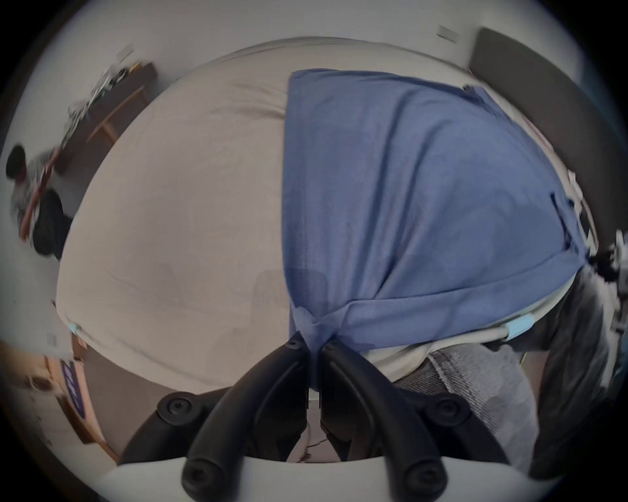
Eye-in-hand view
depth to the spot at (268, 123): 19 cm
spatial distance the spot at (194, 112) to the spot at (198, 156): 19 cm
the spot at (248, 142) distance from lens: 18 cm
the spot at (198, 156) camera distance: 18 cm
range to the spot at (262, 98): 22 cm
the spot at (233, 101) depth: 23 cm
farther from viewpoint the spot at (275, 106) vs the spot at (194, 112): The spot at (194, 112)
